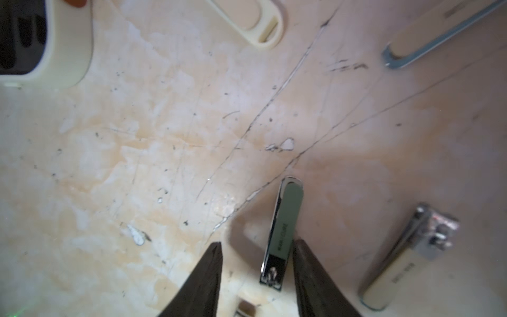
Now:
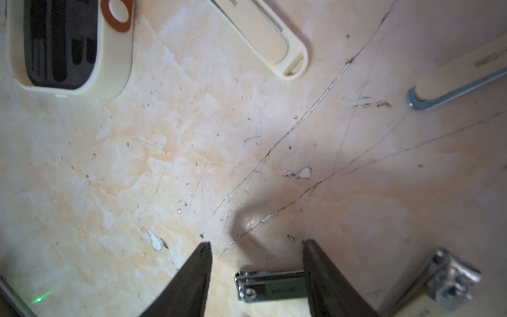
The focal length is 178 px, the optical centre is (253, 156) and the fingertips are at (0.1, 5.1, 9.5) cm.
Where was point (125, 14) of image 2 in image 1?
out of view
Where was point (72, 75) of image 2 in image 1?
[22, 60]
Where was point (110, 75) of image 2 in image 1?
[67, 56]
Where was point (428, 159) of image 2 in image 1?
[405, 117]
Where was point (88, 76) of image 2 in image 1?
[39, 58]
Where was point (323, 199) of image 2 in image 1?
[307, 169]
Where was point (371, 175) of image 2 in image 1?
[352, 139]
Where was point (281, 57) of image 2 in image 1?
[254, 23]
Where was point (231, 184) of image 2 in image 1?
[212, 165]
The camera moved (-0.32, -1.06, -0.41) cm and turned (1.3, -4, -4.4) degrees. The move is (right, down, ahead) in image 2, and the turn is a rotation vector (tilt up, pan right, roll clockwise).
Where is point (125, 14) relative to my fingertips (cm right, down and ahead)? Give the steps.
Match in image 1: out of view, so can't triangulate
Depth by eye ≈ 11.7 cm
Right of the camera ≈ -8.5 cm
Down from the camera ≈ -8.7 cm
Offset = (right, down, depth) − fingertips = (-8.5, -8.7, 11.7) − (0.1, 5.1, 9.5) = (-8.6, -13.8, 2.2) cm
Between the fingers? no
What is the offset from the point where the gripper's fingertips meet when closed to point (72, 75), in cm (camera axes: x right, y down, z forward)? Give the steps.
Match in image 1: (22, 60)
Lens distortion: small
Without the rotation = (22, 60) rotated by (-1.3, 4, 4.4) degrees = (62, 57)
Disparity in y = 57 − 75 = -18 px
Pixels from centre = 57 − 156 = -99 px
Depth = (focal length × move down − pixels from centre × move ahead) / disparity = (178 × (-1.06) − (-99) × (-0.41)) / (-18) = (-188.68 − 40.59) / (-18) = -229.27 / (-18) = 12.7 cm
Right of the camera ≈ -13.0 cm
Down from the camera ≈ -5.4 cm
Offset = (right, down, depth) − fingertips = (-13.0, -5.4, 12.7) − (0.1, 5.1, 9.5) = (-13.1, -10.5, 3.2) cm
Between the fingers? no
